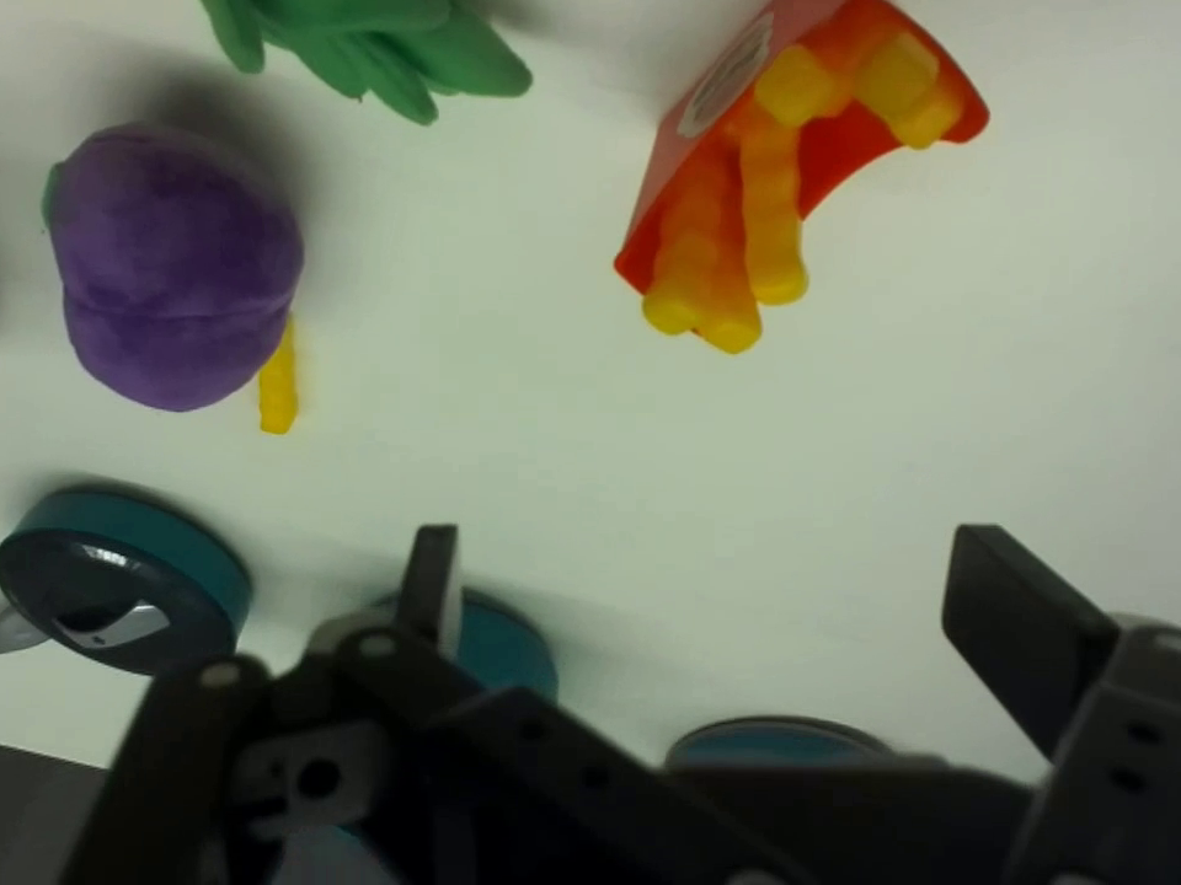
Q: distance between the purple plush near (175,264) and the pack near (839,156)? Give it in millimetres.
164 millimetres.
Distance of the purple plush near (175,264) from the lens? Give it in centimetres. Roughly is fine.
24 centimetres.
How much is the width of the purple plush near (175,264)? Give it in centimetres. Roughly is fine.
6 centimetres.
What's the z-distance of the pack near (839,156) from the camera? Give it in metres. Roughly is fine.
0.19 metres.
